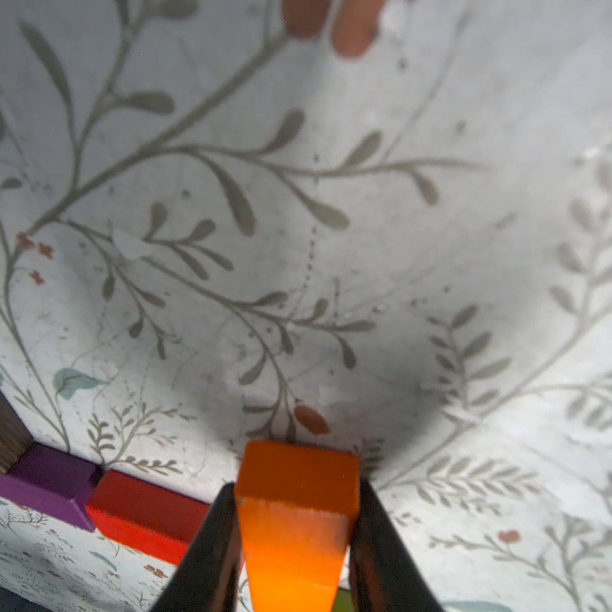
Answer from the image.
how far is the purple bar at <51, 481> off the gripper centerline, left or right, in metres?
left by 0.100
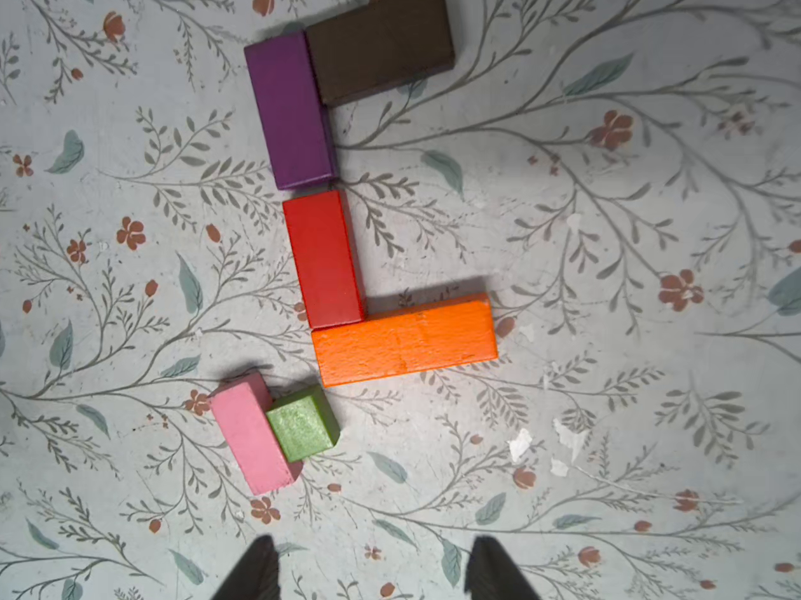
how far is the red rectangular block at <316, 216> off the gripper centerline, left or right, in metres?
left by 0.032
